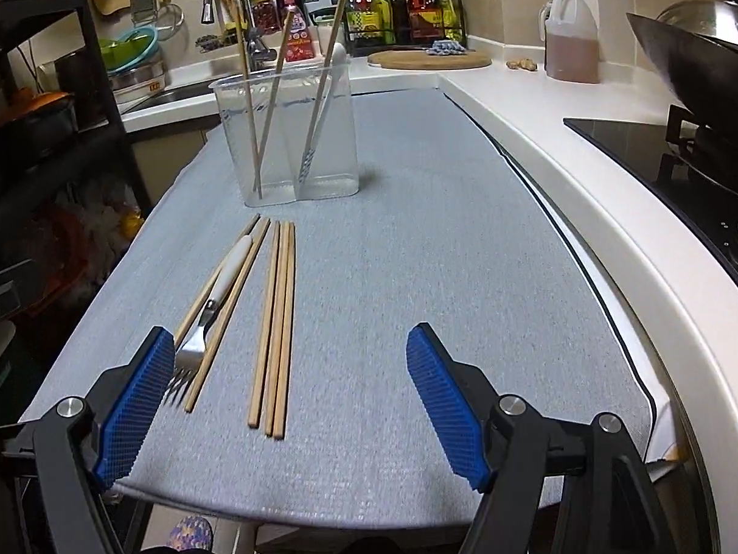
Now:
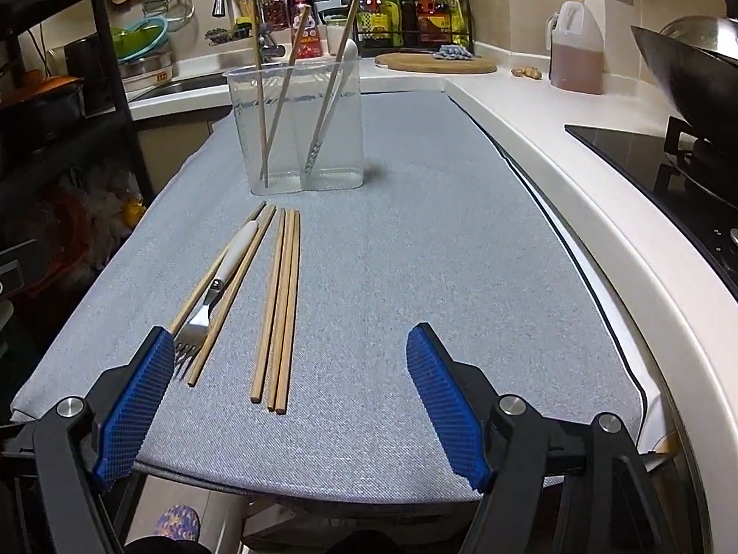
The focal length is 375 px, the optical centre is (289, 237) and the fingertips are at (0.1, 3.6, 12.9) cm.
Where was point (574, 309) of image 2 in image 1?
[579, 315]
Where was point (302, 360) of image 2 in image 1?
[299, 382]
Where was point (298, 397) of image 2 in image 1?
[296, 421]
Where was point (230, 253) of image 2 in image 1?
[224, 271]
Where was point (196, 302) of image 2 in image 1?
[191, 324]
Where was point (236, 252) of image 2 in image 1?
[231, 270]
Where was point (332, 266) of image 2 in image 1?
[328, 280]
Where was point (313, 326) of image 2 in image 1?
[309, 345]
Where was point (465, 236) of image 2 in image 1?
[463, 242]
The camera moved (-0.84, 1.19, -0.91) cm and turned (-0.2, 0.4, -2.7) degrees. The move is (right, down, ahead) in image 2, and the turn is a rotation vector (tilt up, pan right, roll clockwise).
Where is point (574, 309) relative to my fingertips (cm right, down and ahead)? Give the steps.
In image 1: (579, 315)
Lens distortion: too large to triangulate
Depth by eye ≈ 23.0 cm
Right of the camera ≈ 22.6 cm
Down from the camera ≈ 5.7 cm
From the fingertips = (right, down, depth) − fingertips = (22.6, 5.7, 23.0) − (0.1, 3.6, 12.9) = (22.5, 2.1, 10.1) cm
Between the fingers? no
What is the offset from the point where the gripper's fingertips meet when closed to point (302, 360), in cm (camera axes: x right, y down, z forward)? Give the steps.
In image 1: (299, 382)
Lens distortion: too large to triangulate
Depth by eye ≈ 24.5 cm
Right of the camera ≈ 0.8 cm
Down from the camera ≈ 8.3 cm
From the fingertips = (right, down, depth) − fingertips = (0.8, 8.3, 24.5) − (0.1, 3.6, 12.9) = (0.7, 4.7, 11.6) cm
Between the fingers? no
